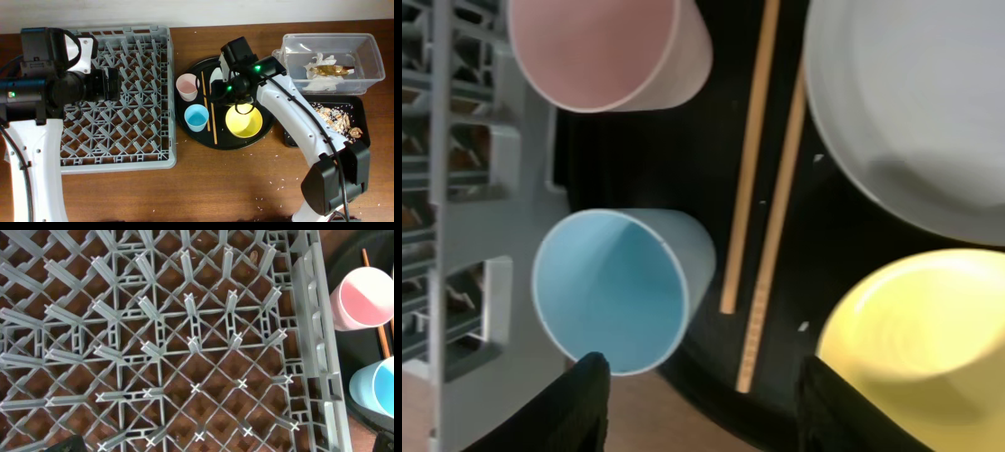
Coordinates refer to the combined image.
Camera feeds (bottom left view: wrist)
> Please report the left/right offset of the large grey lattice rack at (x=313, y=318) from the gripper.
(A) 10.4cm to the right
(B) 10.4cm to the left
(A)
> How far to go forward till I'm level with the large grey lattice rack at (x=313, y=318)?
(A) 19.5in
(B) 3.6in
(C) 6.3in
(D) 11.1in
(D)
